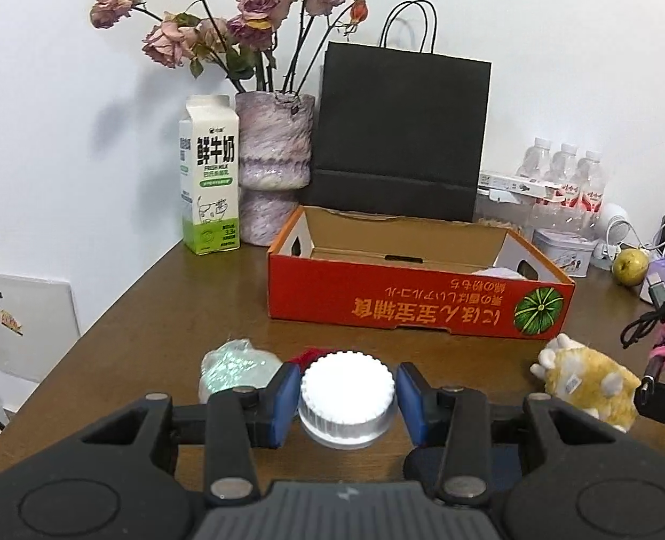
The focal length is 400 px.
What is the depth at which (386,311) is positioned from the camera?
399 mm

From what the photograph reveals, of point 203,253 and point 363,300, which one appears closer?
point 363,300

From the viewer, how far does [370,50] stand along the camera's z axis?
53.0 cm

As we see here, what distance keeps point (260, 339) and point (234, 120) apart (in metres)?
0.332

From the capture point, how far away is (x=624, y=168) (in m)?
0.668

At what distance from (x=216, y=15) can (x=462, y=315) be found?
0.646m

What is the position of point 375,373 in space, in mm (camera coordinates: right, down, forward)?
(15, 38, 141)

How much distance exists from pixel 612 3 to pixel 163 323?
987 mm

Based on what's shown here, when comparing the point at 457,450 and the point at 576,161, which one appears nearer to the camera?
the point at 457,450

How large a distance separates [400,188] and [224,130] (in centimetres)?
27.5

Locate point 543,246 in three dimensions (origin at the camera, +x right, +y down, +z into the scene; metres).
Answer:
(0.362, -0.042, 0.618)

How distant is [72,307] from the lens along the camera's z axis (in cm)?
79.9

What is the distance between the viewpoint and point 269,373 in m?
0.246

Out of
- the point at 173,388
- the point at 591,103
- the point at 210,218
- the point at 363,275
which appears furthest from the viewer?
the point at 591,103

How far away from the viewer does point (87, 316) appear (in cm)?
81.7

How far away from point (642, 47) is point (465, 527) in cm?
97.8

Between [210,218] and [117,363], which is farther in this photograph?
[210,218]

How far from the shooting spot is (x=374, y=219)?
595 mm

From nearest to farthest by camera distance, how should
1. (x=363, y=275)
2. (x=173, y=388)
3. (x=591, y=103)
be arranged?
(x=173, y=388) < (x=363, y=275) < (x=591, y=103)

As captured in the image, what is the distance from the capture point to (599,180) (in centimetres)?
64.2

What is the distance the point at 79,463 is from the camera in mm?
57

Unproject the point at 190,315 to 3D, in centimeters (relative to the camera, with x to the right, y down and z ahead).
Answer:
(-15.2, 4.8, 40.6)

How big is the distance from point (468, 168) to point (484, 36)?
0.922 ft
